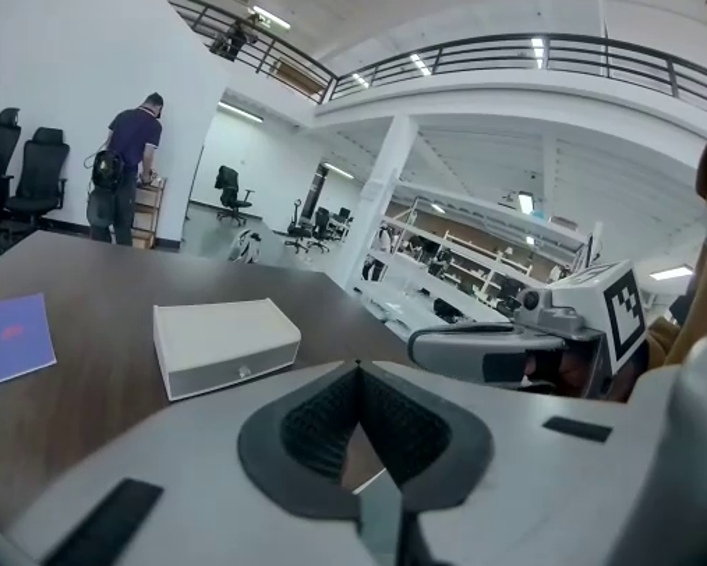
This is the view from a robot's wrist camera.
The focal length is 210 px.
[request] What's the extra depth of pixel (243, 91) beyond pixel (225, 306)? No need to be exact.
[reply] 2.2 m
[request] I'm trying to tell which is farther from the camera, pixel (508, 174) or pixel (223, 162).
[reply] pixel (223, 162)
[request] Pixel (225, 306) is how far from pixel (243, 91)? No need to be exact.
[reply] 4.5 m
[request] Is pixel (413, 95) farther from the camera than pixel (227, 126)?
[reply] no
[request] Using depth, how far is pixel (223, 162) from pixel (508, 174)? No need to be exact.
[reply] 6.1 m
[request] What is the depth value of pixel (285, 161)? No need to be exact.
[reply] 4.9 m
